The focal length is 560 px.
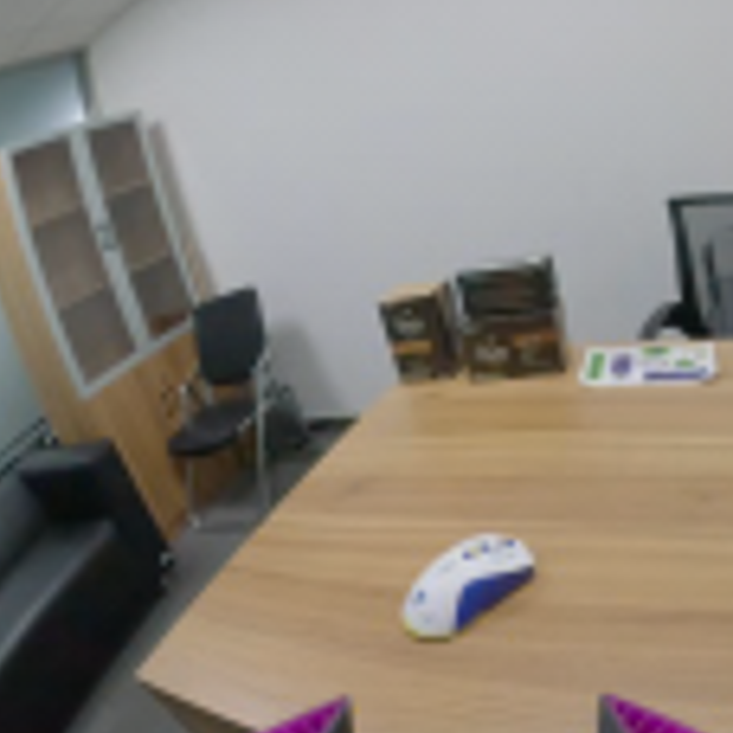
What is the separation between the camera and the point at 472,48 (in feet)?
5.746

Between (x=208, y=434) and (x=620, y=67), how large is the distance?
2044mm

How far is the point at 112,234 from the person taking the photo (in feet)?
7.303

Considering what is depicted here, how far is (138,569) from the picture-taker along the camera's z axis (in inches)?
69.12

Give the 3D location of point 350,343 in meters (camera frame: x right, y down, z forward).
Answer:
(-0.074, -0.105, 2.533)

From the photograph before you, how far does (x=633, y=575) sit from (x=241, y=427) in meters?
1.966

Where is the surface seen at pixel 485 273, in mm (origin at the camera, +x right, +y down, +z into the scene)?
(168, -140, 805)

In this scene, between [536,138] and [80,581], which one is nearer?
[80,581]

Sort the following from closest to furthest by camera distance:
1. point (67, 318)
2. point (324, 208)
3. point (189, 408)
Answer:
point (67, 318)
point (324, 208)
point (189, 408)

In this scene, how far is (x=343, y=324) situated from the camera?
2.506 meters

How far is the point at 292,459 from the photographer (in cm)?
261.7

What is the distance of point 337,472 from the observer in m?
0.735

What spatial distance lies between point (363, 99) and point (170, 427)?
1.575 metres

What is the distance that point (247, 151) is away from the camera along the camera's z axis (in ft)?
7.744

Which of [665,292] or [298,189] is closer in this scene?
[665,292]

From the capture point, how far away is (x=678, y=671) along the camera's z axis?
29.6cm

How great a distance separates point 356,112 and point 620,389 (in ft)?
5.762

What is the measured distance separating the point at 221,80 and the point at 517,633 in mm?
2570

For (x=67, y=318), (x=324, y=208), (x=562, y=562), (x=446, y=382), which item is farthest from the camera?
(x=324, y=208)

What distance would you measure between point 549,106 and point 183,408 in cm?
193.4

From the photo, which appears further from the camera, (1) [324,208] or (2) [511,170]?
(1) [324,208]

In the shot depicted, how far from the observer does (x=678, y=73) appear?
144.2 centimetres

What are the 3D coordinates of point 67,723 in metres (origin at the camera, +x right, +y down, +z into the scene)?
(-1.023, 1.029, 1.324)
